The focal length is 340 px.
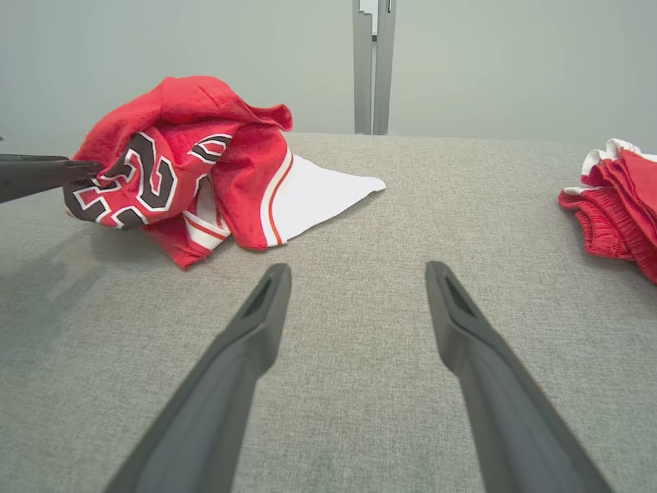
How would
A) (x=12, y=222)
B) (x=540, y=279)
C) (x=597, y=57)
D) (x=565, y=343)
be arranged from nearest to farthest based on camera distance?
(x=565, y=343)
(x=540, y=279)
(x=12, y=222)
(x=597, y=57)

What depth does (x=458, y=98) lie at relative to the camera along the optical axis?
26.72 inches

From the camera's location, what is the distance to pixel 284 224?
29.3 cm

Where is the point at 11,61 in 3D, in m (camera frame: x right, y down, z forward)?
(-0.735, -0.429, 0.770)

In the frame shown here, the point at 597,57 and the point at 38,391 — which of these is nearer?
the point at 38,391

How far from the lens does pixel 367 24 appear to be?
0.623 meters

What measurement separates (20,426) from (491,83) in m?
0.804

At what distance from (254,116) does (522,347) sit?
0.258 meters

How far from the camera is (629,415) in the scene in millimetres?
176

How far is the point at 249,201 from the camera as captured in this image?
28.1cm

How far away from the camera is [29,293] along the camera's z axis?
0.265 metres

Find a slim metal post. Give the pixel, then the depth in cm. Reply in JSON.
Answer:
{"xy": [363, 78], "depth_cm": 68.7}

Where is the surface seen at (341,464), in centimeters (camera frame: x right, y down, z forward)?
(0.7, 11.3, 17.4)

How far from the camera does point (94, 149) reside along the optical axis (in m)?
0.266

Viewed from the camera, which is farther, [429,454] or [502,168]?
[502,168]

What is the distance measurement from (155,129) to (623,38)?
77.9cm

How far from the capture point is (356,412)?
0.189m

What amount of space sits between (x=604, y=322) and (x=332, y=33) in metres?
0.653
